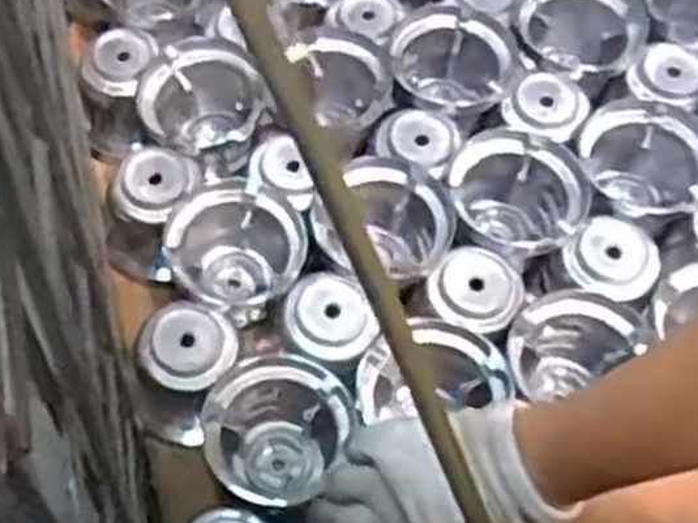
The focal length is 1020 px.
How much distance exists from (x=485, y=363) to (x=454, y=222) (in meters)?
0.10

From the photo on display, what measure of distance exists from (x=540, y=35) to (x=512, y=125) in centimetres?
9.8

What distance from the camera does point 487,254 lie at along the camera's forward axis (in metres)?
0.68

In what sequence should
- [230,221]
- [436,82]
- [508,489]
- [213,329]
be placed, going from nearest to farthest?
[508,489]
[213,329]
[230,221]
[436,82]

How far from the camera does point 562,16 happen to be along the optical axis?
781mm

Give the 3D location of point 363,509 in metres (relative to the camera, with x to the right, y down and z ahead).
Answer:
(0.007, 0.129, 0.537)

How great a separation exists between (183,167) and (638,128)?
1.057ft

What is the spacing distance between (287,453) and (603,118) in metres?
0.32

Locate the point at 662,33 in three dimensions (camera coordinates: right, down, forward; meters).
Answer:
(0.227, -0.167, 0.772)

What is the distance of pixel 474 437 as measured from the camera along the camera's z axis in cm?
51.5

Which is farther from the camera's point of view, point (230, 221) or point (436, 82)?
point (436, 82)

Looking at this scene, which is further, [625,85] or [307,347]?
[625,85]

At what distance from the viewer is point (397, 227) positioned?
2.400 ft

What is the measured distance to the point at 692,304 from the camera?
719 mm

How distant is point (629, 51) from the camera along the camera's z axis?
0.77 meters

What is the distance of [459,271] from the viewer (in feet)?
2.20

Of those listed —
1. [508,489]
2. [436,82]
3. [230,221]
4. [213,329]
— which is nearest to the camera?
[508,489]

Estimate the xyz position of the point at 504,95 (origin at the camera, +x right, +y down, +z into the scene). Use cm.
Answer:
(11.0, -11.9, 74.7)

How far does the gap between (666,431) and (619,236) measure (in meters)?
0.26

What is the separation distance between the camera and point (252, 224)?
2.249ft

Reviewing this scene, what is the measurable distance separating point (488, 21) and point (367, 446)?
13.99 inches

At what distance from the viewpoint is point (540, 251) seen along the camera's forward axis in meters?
0.68
